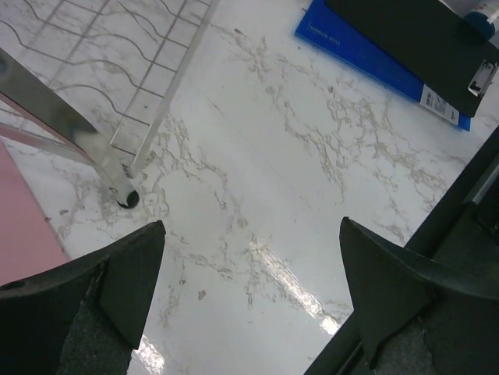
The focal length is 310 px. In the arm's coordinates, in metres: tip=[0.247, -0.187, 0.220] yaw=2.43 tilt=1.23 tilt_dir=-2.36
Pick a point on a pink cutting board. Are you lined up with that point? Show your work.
Pink cutting board: at (30, 248)
Spot straight below the gripper: (217, 266)
Error right in the picture: about -0.191 m
Error up in the picture: about 0.015 m
Picture right, in the arm's axes = (cos(yaw), sin(yaw)) = (cos(2.43), sin(2.43)) = (-0.757, 0.653)
Picture up, in the arm's axes = (-sin(yaw), cos(yaw)) = (-0.653, -0.757)
Move = error right * picture right + error up * picture up = -0.191 * (-0.757, 0.653) + 0.015 * (-0.653, -0.757) = (0.135, -0.136) m
New position = tip + move = (0.247, -0.187) + (0.135, -0.136) = (0.382, -0.323) m
Distance to move = sqrt(0.135^2 + (-0.136)^2) = 0.192 m
Lined up (within 0.02 m)? 0.192 >= 0.02, so no
